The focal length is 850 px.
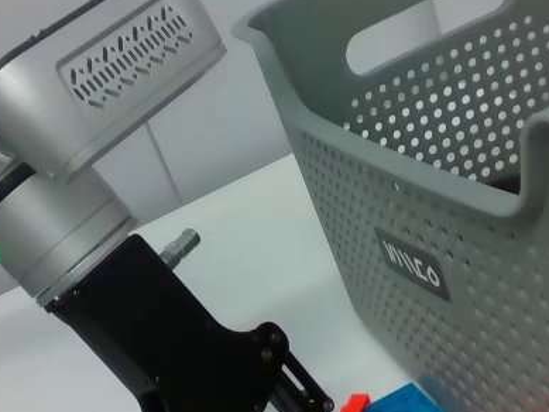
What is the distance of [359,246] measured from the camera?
1.344ft

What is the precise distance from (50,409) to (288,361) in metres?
0.225

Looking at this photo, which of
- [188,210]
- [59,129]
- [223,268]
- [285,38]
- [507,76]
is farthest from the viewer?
[188,210]

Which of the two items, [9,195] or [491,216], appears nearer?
[491,216]

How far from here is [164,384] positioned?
327 millimetres

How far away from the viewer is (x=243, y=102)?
797 millimetres

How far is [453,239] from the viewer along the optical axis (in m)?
0.297

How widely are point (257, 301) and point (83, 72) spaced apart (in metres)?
0.296

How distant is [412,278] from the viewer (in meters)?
0.354

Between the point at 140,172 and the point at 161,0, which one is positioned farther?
the point at 140,172

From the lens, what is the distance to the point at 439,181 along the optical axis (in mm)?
281

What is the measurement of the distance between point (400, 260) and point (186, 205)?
42.6 cm

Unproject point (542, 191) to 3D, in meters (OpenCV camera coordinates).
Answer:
(0.069, -0.004, 0.226)

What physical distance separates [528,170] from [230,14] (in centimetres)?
58.0

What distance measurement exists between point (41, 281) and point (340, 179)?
139 mm

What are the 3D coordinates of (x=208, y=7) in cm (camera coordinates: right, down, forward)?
(-5.9, -17.5, 76.4)

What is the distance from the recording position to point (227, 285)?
1.973 feet

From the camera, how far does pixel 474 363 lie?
0.333 m

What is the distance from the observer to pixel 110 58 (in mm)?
302

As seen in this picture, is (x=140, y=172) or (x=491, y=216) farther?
(x=140, y=172)

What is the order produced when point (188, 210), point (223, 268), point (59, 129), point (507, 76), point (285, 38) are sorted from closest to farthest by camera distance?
point (59, 129) → point (285, 38) → point (507, 76) → point (223, 268) → point (188, 210)

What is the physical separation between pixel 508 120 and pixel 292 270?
0.170 meters

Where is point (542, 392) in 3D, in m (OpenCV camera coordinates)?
(0.090, 0.063, 0.291)
